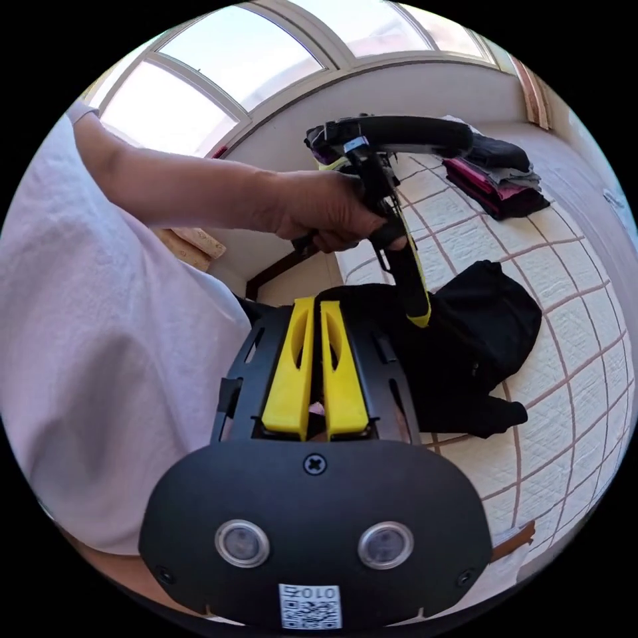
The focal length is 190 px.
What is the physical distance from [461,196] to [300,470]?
2.558 ft

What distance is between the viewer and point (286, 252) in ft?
4.899

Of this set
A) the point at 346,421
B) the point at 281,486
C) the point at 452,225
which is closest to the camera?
the point at 281,486

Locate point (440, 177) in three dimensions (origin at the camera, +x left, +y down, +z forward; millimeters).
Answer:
(-475, -565, 484)

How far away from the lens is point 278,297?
1.615 metres

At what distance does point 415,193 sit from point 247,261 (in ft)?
4.624

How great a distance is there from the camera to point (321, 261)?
4.830 ft

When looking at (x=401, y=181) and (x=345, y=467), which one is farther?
(x=401, y=181)

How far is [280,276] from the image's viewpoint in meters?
1.685

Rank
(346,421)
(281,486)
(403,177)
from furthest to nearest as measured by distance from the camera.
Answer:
1. (403,177)
2. (346,421)
3. (281,486)

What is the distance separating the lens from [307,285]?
4.832ft

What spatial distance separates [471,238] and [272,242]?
1.360 metres

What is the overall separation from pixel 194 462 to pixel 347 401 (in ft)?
0.196

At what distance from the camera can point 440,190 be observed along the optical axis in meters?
0.474

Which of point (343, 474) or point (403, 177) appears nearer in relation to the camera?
point (343, 474)

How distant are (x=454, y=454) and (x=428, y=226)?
23.52 inches

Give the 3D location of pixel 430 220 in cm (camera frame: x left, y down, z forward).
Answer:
(-35.4, -32.6, 46.4)

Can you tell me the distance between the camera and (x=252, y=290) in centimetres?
180.8

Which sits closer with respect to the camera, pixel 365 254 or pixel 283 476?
pixel 283 476

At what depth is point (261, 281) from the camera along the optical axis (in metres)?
1.743

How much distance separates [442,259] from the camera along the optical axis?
1.356 ft

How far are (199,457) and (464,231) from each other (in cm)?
65.6

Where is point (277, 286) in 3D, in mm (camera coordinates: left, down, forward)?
(372, -359, 1681)
